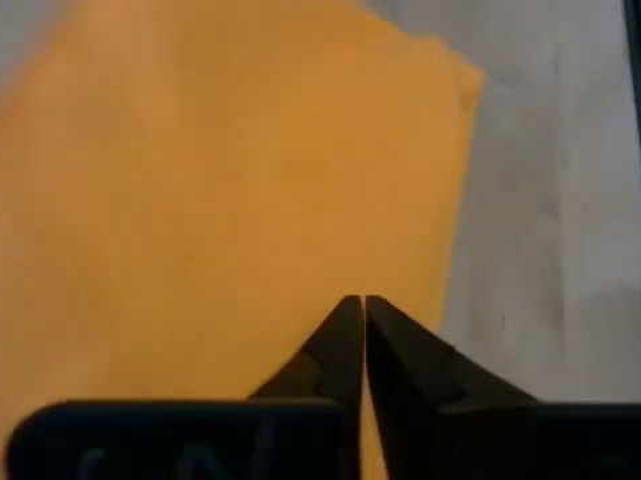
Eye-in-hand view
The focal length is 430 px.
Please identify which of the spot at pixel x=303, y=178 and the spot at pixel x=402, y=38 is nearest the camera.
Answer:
spot at pixel x=303, y=178
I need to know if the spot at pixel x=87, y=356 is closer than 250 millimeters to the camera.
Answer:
yes
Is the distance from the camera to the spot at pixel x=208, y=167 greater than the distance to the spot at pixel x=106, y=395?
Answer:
yes
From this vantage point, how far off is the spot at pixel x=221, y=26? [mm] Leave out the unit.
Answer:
157
